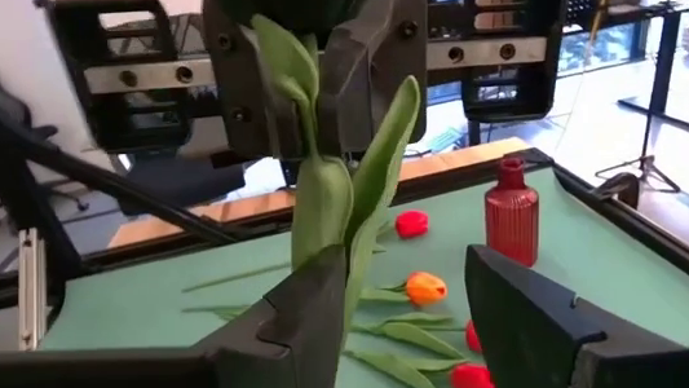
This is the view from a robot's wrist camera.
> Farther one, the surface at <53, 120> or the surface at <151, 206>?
The surface at <53, 120>.
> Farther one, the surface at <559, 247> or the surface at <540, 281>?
The surface at <559, 247>.
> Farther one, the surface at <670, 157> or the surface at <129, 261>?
The surface at <670, 157>.
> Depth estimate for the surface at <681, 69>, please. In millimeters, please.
Approximately 3502 millimeters.
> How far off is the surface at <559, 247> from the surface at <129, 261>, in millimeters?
Approximately 589 millimeters.
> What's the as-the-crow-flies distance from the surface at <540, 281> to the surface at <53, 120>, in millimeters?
Approximately 3755 millimeters.
